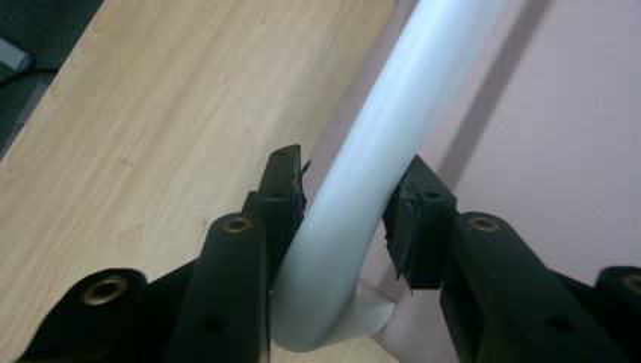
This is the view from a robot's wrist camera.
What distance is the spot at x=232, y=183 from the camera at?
about 335mm
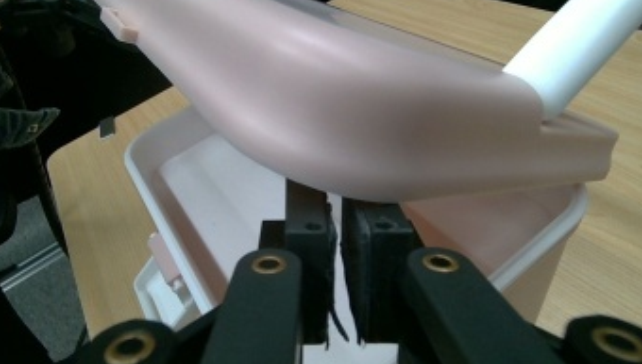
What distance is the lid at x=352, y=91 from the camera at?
about 69mm
